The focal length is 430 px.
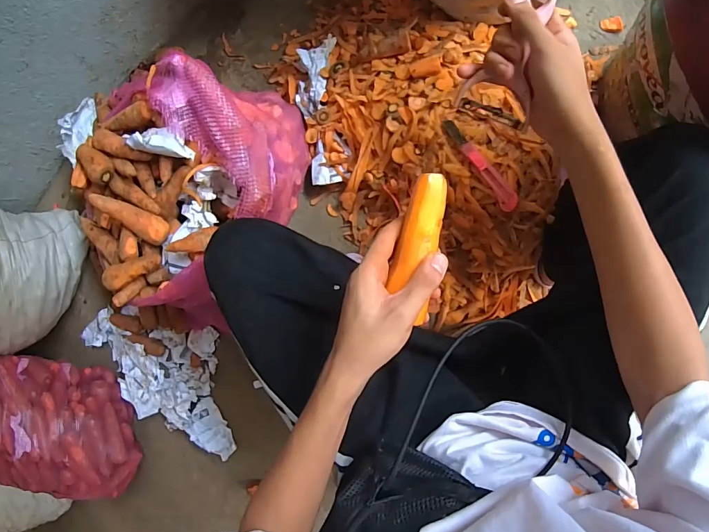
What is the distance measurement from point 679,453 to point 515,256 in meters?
0.521

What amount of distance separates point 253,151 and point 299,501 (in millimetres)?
496

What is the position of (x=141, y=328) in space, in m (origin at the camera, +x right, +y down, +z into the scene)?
(-0.529, 0.153, 0.959)

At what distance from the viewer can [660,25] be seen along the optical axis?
0.338 meters

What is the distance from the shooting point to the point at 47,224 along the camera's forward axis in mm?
912

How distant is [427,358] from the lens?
1.364 ft

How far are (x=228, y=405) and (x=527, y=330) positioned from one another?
0.774 m

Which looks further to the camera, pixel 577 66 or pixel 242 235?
pixel 242 235

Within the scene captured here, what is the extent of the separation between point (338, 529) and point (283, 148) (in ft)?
1.934

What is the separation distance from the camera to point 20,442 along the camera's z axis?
69.6cm

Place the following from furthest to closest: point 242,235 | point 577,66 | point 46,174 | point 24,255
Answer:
point 46,174 > point 24,255 > point 242,235 > point 577,66

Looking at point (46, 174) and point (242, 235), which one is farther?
point (46, 174)

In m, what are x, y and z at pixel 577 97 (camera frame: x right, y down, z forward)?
(0.159, -0.123, 0.260)

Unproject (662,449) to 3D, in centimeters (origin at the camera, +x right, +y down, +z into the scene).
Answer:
(20.5, 12.6, 21.3)

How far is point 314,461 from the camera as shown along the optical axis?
0.331 meters

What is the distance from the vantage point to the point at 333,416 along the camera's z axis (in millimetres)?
329

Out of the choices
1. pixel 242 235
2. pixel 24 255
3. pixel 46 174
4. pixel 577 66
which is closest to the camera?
pixel 577 66

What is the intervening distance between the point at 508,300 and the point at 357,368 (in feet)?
1.641

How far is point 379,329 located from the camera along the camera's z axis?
31.7 centimetres

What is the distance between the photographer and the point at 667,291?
0.250 metres

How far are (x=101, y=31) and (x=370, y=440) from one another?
104.5 cm

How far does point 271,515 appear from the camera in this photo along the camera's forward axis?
1.053ft
